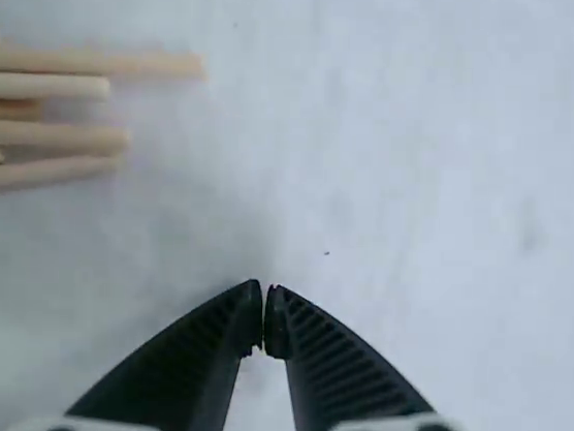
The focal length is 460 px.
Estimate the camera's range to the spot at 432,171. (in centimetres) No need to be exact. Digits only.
15
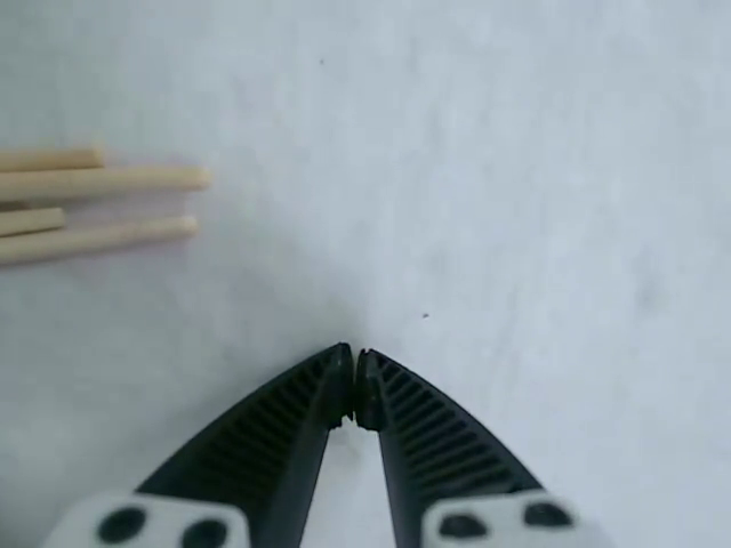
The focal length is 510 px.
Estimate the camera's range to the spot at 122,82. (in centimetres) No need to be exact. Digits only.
11
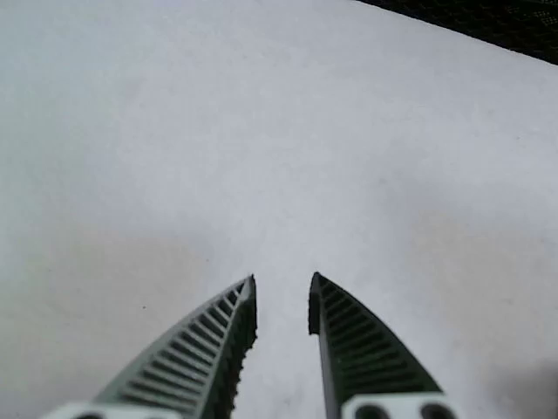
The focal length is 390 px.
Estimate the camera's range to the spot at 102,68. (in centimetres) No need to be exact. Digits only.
27
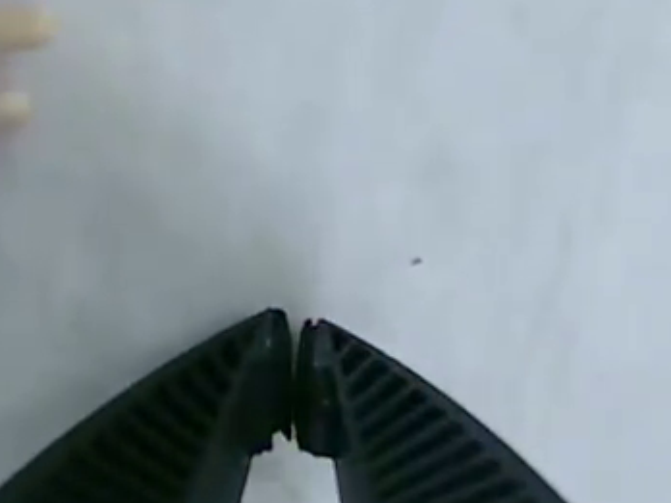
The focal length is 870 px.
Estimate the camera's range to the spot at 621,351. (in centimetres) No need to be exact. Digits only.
16
